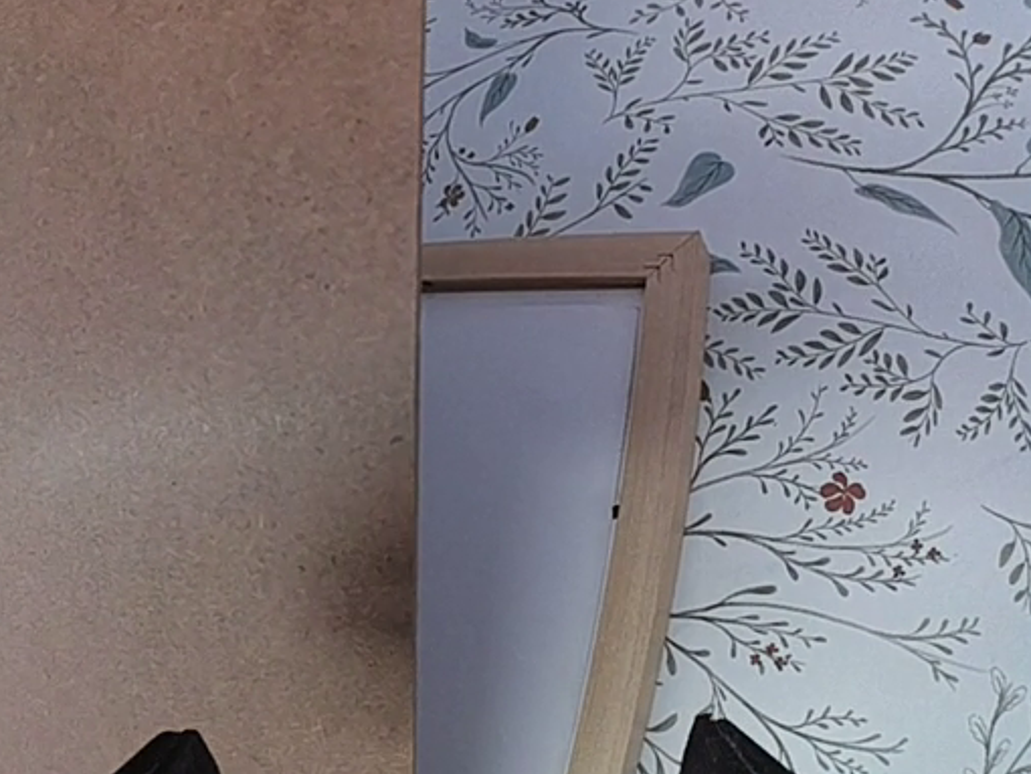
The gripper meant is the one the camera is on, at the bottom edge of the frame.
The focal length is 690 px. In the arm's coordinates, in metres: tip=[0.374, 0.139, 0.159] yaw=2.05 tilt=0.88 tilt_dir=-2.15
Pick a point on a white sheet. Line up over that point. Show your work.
White sheet: at (512, 542)
Where the gripper would land: (657, 679)
Offset right in the image ≈ -0.049 m
Offset up in the image ≈ 0.050 m
Image right, in the arm's axes = (cos(yaw), sin(yaw)) = (cos(2.05), sin(2.05)) = (-0.461, 0.887)
Image up, in the arm's axes = (-sin(yaw), cos(yaw)) = (-0.887, -0.461)
Move = offset right · image right + offset up · image up = -0.049 · (-0.461, 0.887) + 0.050 · (-0.887, -0.461) = (-0.022, -0.067) m
Goal = tip + move = (0.374, 0.139) + (-0.022, -0.067) = (0.352, 0.072) m
Length of the move = √((-0.022)² + (-0.067)²) = 0.071 m
Lined up before moving (within 0.02 m)? 0.071 ≥ 0.02, so no
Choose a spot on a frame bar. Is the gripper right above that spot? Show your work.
Frame bar: at (633, 585)
Where the gripper would land: (657, 679)
Offset right in the image ≈ -0.004 m
Offset up in the image ≈ 0.031 m
Image right, in the arm's axes = (cos(yaw), sin(yaw)) = (cos(2.05), sin(2.05)) = (-0.461, 0.887)
Image up, in the arm's axes = (-sin(yaw), cos(yaw)) = (-0.887, -0.461)
Move = offset right · image right + offset up · image up = -0.004 · (-0.461, 0.887) + 0.031 · (-0.887, -0.461) = (-0.026, -0.018) m
Goal = tip + move = (0.374, 0.139) + (-0.026, -0.018) = (0.348, 0.121) m
Length of the move = √((-0.026)² + (-0.018)²) = 0.032 m
Lined up (within 0.02 m)? 0.032 ≥ 0.02, so no
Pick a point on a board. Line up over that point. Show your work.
Board: at (89, 340)
Where the gripper would land: (657, 679)
Offset right in the image ≈ -0.062 m
Offset up in the image ≈ 0.074 m
Image right, in the arm's axes = (cos(yaw), sin(yaw)) = (cos(2.05), sin(2.05)) = (-0.461, 0.887)
Image up, in the arm's axes = (-sin(yaw), cos(yaw)) = (-0.887, -0.461)
Move = offset right · image right + offset up · image up = -0.062 · (-0.461, 0.887) + 0.074 · (-0.887, -0.461) = (-0.037, -0.089) m
Goal = tip + move = (0.374, 0.139) + (-0.037, -0.089) = (0.337, 0.050) m
Length of the move = √((-0.037)² + (-0.089)²) = 0.096 m
Lined up before moving (within 0.02 m)? 0.096 ≥ 0.02, so no
